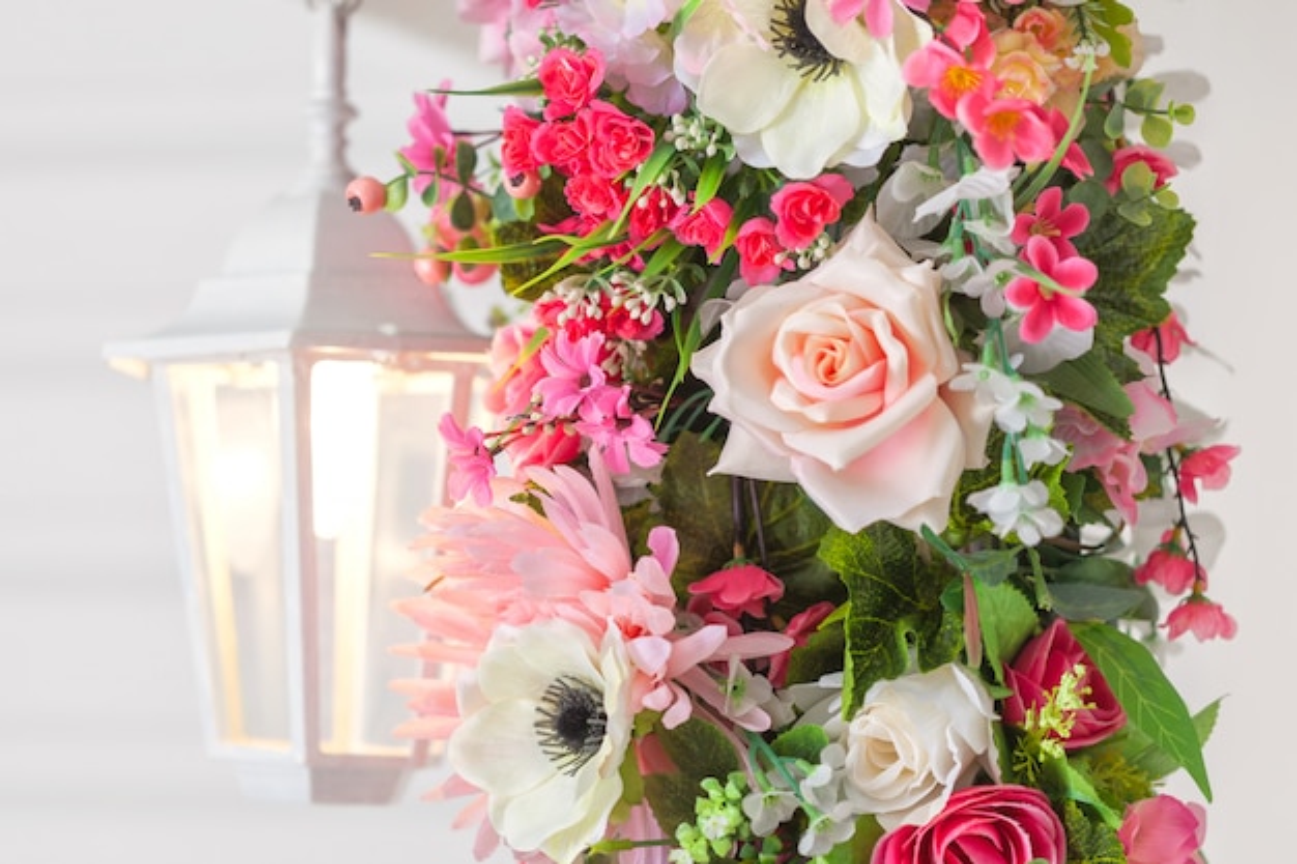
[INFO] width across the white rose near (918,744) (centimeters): 5.6
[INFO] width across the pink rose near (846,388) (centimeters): 9.0
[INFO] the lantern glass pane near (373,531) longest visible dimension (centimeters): 16.6
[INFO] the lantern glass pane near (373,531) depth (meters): 0.990
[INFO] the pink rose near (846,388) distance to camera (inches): 28.1
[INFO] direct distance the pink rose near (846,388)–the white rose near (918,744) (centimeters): 12.0
